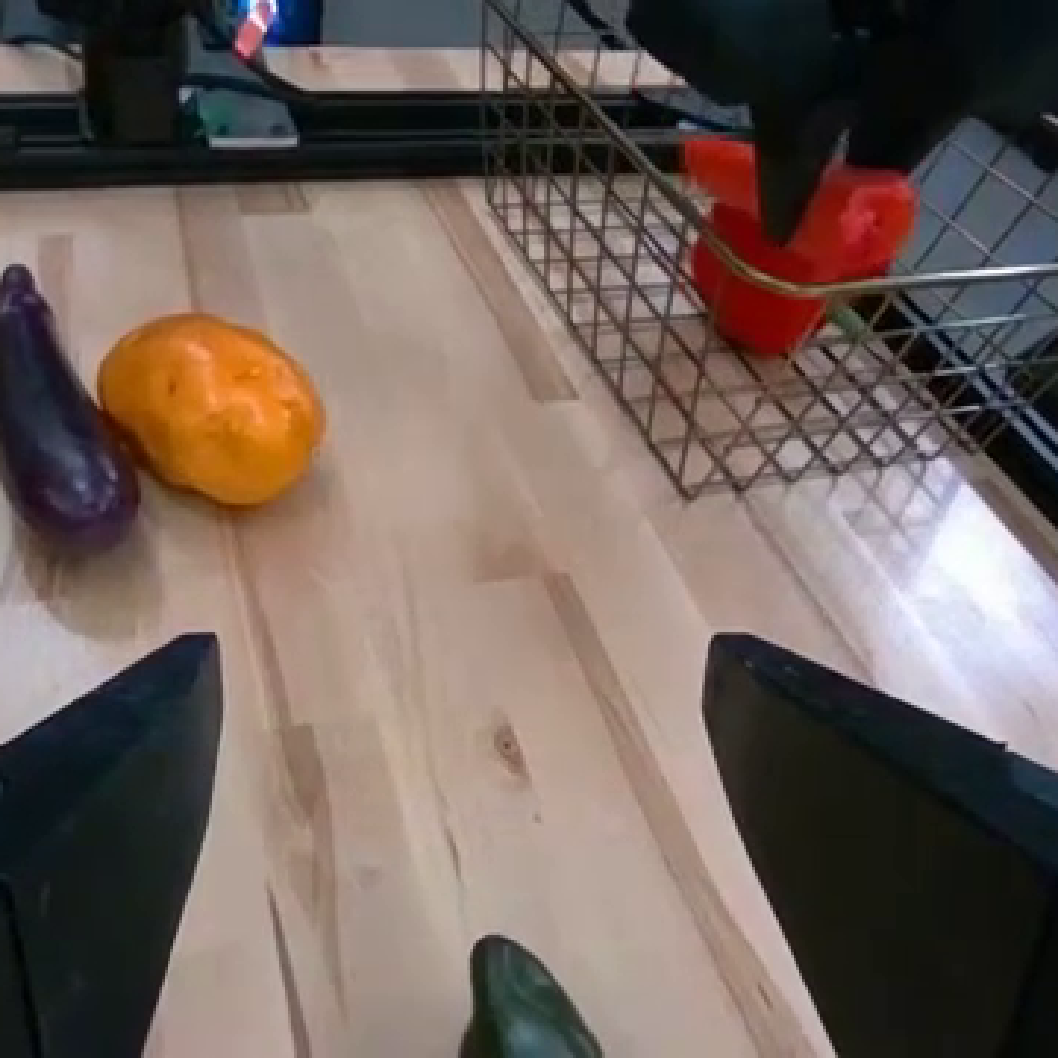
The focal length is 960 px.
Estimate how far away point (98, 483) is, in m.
0.323
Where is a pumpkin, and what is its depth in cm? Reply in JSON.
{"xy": [210, 398], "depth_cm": 33.6}
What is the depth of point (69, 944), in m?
0.067
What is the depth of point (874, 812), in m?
0.076
